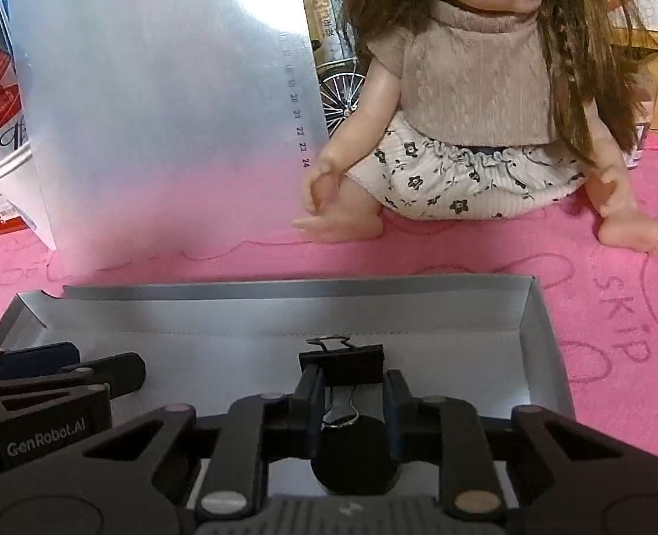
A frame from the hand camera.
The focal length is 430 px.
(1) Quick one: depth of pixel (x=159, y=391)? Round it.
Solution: 20cm
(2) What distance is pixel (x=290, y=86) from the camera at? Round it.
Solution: 25cm
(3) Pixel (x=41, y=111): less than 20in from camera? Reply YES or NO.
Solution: YES
